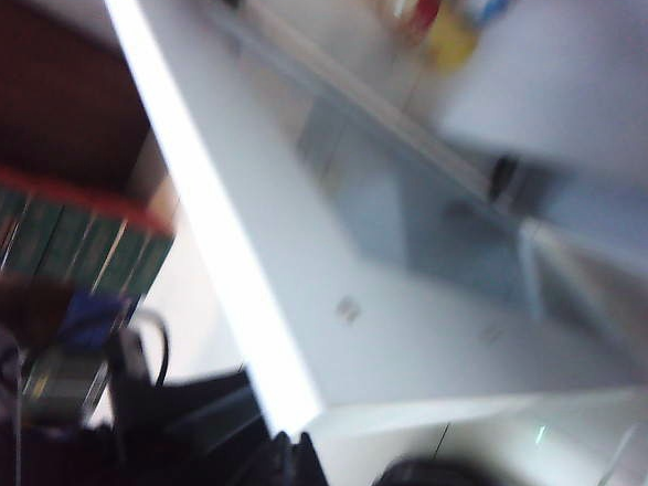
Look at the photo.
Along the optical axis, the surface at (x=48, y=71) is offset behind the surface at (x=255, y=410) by 1.6 m.
